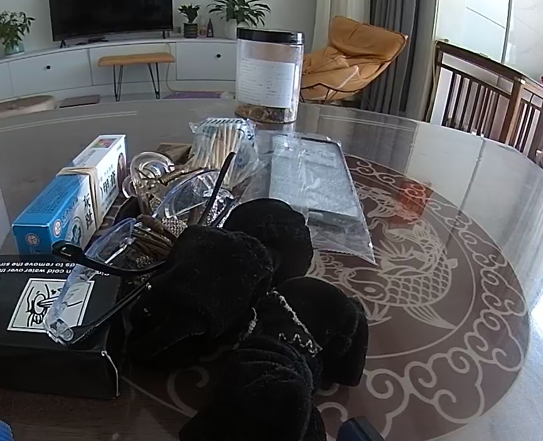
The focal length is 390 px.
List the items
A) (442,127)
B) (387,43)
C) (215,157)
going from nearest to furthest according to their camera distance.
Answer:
(215,157) → (442,127) → (387,43)

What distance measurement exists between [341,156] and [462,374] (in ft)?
0.812

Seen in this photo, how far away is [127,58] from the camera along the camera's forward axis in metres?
2.337

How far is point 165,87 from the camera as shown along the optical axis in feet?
8.772

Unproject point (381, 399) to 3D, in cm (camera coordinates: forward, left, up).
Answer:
(16.2, -5.5, -7.8)

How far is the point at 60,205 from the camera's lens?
17.9cm

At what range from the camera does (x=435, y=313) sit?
22.2 cm

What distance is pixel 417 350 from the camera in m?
0.193

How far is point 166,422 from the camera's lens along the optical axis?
0.439 feet

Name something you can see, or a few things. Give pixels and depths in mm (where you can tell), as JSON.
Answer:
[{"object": "black box", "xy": [22, 338], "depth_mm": 117}, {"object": "white carton", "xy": [107, 169], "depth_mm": 248}, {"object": "clear sleeve", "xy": [320, 188]}, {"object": "blue carton", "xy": [56, 219], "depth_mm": 172}, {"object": "lidded jar", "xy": [270, 75], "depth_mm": 457}]

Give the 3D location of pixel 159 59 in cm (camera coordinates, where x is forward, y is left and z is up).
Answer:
(237.1, 66.7, 110.4)

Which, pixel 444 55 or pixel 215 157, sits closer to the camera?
pixel 215 157

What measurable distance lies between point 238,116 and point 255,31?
11.9 centimetres

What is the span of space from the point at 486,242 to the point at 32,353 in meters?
0.357

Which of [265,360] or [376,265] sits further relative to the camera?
[376,265]

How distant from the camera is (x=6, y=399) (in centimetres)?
12.3

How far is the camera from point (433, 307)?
0.742ft

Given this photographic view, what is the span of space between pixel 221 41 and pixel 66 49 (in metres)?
1.108
